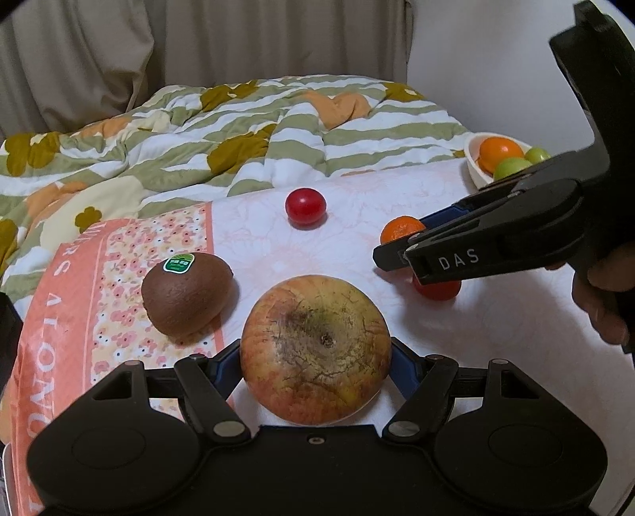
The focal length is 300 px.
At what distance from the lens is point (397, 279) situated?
0.212 metres

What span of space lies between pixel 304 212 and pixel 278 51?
4.010 feet

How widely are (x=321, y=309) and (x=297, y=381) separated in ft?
0.101

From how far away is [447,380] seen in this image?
0.275 feet

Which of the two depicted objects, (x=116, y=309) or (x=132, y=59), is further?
(x=132, y=59)

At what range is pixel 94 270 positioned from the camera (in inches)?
8.26

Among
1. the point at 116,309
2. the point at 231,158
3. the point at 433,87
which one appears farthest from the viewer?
the point at 433,87

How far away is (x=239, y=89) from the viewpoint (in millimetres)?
926

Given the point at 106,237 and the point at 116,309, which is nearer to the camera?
the point at 116,309

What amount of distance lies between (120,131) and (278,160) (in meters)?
0.602

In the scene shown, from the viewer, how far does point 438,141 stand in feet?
2.288

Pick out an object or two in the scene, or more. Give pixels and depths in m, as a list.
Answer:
- big apple (315, 347): 0.113 m

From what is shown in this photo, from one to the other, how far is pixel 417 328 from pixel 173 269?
0.526ft

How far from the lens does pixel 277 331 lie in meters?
0.113

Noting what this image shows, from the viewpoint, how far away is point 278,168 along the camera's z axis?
526 millimetres

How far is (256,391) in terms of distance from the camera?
11.2cm

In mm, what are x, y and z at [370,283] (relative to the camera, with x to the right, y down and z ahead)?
(39, 5, 210)

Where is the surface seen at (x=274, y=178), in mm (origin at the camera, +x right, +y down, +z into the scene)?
(-78, -180, 518)
